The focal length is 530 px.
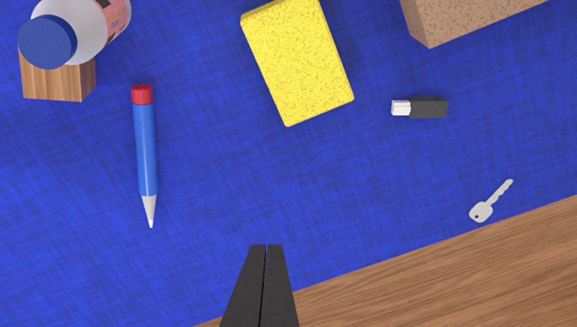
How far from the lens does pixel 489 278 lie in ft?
5.173

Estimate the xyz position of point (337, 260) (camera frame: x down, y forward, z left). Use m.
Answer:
(0.100, 0.553, -0.050)

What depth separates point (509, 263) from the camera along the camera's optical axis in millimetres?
1559

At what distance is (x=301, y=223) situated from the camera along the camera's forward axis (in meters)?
0.531

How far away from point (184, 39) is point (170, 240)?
20.0cm

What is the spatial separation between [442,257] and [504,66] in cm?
114.0

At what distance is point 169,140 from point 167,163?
2.3 centimetres

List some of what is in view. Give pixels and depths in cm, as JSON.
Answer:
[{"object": "plug", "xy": [420, 107], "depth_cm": 47.4}, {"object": "key", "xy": [485, 206], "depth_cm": 53.4}, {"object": "block", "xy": [58, 81], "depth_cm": 41.3}, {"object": "marker", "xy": [145, 146], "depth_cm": 46.9}, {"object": "bottle", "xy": [71, 30], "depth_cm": 31.6}, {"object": "sponge", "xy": [297, 58], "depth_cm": 42.8}]

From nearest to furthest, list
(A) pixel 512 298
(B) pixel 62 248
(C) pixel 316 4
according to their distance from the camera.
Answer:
(C) pixel 316 4 < (B) pixel 62 248 < (A) pixel 512 298

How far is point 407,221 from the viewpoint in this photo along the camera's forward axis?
0.539 meters

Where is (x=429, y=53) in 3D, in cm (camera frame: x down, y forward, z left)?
(-9.6, 46.8, -12.3)

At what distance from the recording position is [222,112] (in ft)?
1.568

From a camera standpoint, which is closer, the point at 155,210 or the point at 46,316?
the point at 155,210

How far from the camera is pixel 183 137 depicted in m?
0.486

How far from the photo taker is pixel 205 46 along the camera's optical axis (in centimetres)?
45.3

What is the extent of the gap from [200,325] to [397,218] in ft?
3.875

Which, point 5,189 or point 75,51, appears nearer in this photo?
point 75,51

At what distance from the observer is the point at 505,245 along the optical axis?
1.530 metres
